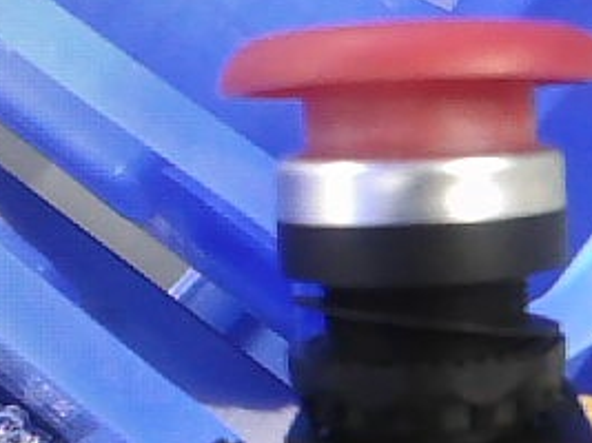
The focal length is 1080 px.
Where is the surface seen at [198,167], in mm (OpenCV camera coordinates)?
(-21, -12, 245)

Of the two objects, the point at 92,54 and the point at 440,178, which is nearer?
the point at 440,178

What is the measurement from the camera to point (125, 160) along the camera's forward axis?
0.262 meters

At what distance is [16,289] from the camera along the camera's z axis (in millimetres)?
236

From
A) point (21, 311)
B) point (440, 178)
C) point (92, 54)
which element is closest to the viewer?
point (440, 178)

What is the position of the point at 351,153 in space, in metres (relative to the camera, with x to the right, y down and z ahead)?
(0.005, -0.006, 0.104)

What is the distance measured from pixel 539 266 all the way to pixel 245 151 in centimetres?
14.8

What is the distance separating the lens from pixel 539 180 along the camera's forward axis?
0.104 metres

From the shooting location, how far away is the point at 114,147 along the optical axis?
0.860 ft

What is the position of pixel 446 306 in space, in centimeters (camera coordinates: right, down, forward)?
(1.5, 0.8, 10.4)

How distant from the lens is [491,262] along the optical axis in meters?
0.101

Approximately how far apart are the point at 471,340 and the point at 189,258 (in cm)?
18.1

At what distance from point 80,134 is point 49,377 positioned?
0.066 meters

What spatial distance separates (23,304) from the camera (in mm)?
234

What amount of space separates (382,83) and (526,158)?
0.016 metres

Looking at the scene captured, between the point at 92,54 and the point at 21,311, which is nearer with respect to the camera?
the point at 21,311

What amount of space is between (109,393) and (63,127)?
0.074 m

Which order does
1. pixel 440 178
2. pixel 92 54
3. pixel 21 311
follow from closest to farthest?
pixel 440 178, pixel 21 311, pixel 92 54

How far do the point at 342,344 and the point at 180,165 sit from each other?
14.3 cm

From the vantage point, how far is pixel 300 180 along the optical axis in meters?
0.107

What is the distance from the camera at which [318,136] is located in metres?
0.107

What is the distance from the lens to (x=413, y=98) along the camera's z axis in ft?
0.330
